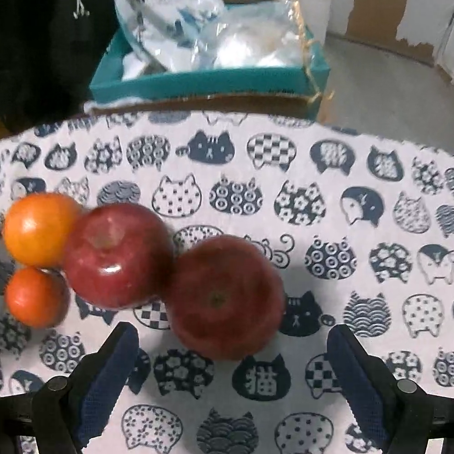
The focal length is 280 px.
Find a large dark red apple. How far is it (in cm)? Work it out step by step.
Position in the image: (225, 297)
Edge pixels: (207, 357), (244, 240)
Size in the image = sqrt((244 - 207)**2 + (357 - 240)**2) = 123 px
Actual size ~ 6.6 cm
Distance = focal length * actual size / size in the image = 280 * 6.6 / 123 = 15.0 cm
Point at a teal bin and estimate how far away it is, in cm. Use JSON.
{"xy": [260, 80], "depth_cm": 33.1}
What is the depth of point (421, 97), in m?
0.890
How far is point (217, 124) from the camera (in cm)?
22.8
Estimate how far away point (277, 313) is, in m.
0.148
